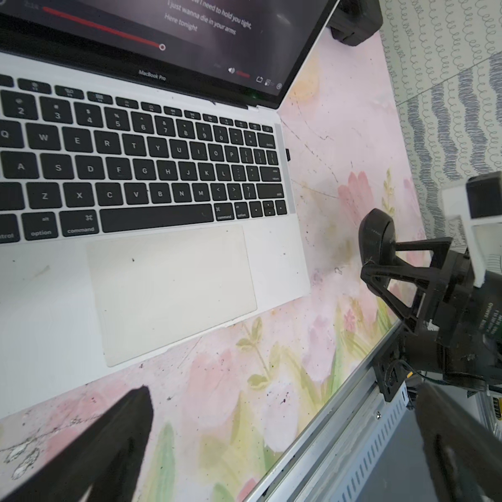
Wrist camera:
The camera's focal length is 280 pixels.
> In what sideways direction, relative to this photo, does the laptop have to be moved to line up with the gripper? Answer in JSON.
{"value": "right"}
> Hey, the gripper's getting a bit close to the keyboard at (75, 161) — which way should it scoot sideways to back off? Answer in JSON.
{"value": "right"}
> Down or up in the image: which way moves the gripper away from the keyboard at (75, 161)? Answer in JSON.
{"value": "down"}
